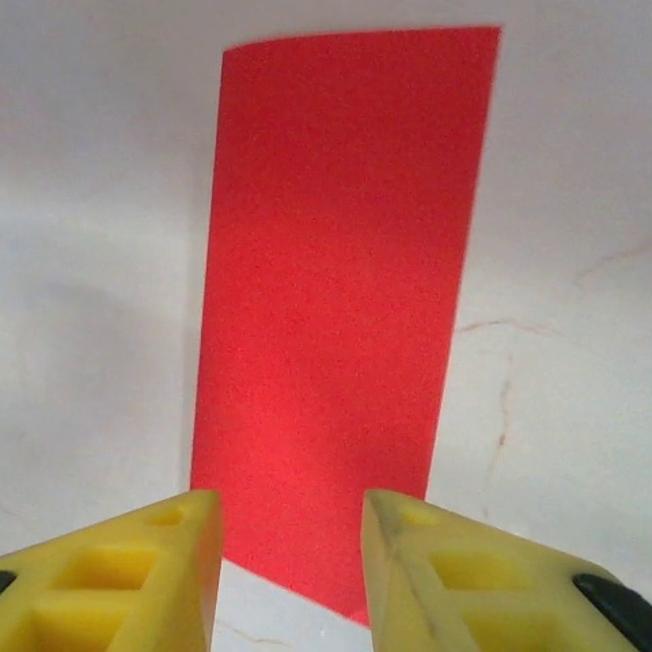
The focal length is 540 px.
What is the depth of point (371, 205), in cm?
17.3
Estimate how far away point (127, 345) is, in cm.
24.8
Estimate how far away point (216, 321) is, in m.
0.21
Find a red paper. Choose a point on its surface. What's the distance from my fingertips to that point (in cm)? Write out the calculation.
Where the fingertips would meet: pixel (292, 517), depth ≈ 9.4 cm
Red paper: pixel (352, 132), depth ≈ 17.5 cm
Ahead = object depth - fingertip depth = 17.5 - 9.4 = 8.1 cm
Right of the fingertips ≈ 2.1 cm
Down from the fingertips ≈ -9.7 cm
Total distance = √(ahead² + right² + down²) = √(8.1² + 2.1² + (-9.7)²) = 12.8 cm
